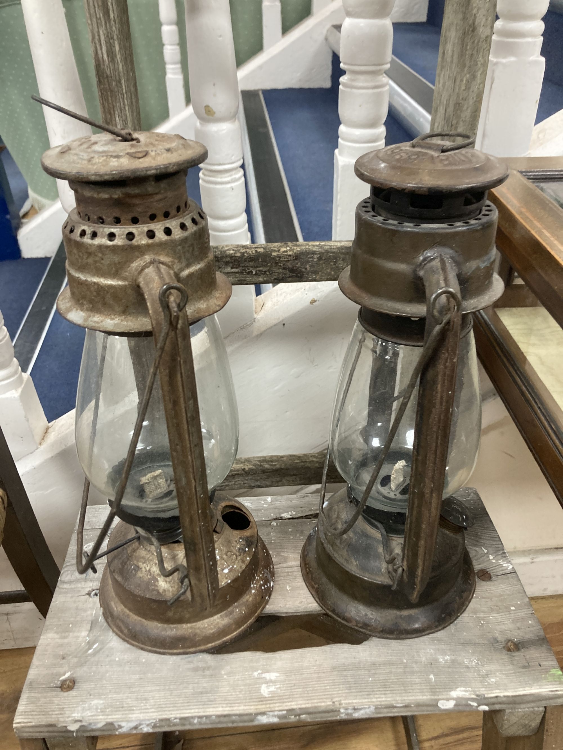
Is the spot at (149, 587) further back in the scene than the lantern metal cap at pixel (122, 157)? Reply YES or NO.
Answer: YES
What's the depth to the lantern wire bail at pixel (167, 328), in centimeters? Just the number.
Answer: 44.6
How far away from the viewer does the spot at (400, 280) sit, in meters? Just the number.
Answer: 0.487
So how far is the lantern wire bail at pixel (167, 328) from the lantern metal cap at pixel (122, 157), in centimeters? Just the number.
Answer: 10.1
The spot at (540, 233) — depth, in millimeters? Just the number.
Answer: 601
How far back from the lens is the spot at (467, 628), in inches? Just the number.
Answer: 24.0
